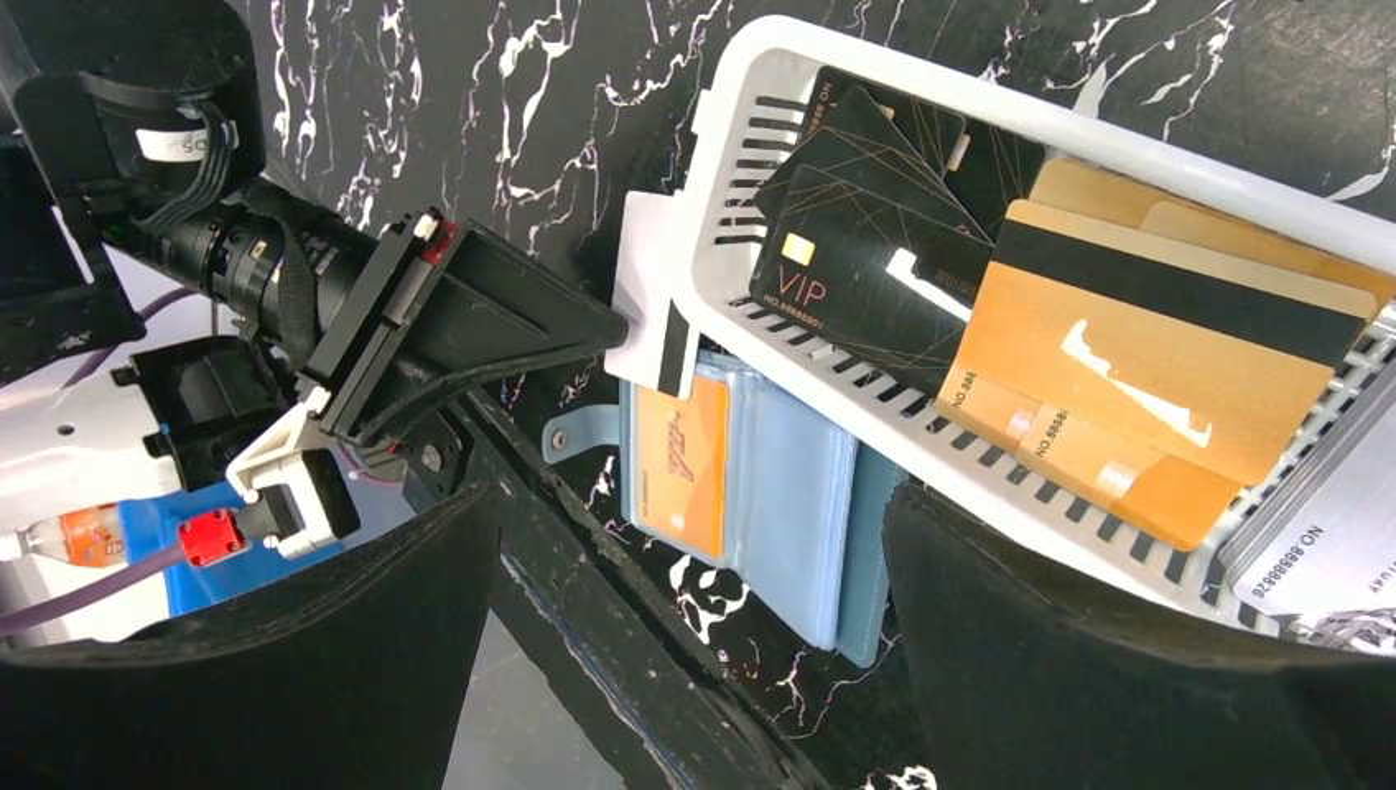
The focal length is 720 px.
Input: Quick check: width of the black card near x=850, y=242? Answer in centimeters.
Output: 5.1 cm
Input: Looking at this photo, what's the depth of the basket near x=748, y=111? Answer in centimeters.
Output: 24.1 cm
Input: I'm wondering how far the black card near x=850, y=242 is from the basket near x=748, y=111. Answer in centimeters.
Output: 5.6 cm
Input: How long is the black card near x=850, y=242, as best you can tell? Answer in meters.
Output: 0.074 m
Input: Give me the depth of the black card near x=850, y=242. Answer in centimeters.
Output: 24.2 cm
